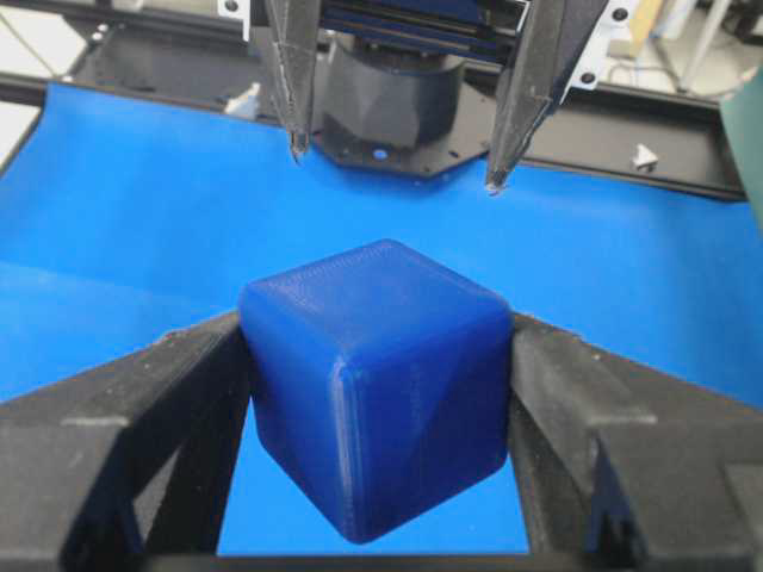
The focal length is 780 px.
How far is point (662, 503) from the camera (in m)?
0.079
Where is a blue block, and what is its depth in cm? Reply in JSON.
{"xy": [379, 350], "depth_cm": 12.2}
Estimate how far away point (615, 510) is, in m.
0.091
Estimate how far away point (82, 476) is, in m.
0.081
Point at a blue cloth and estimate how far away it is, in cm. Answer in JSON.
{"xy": [144, 209], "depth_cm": 62.1}
